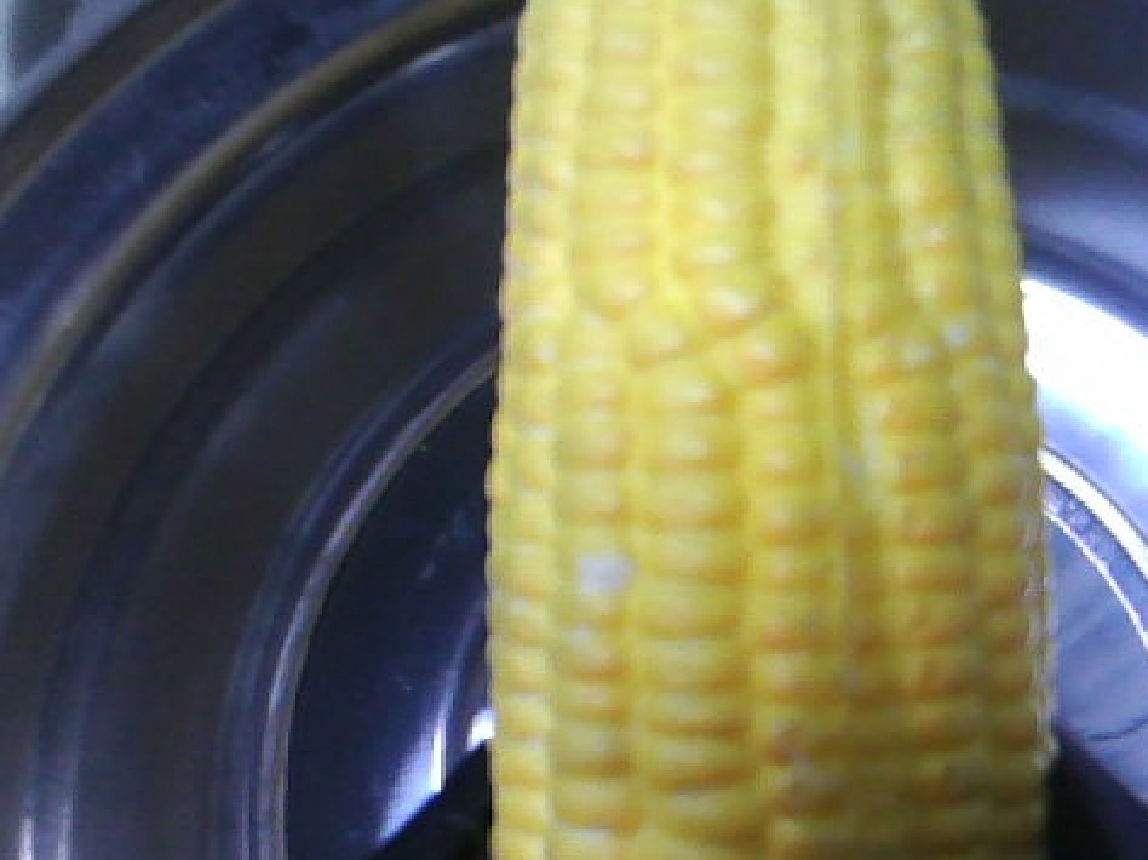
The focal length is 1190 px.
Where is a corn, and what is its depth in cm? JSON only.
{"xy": [768, 568], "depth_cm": 7.9}
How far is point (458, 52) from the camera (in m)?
0.154
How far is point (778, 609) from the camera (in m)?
0.079
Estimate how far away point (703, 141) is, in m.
0.084
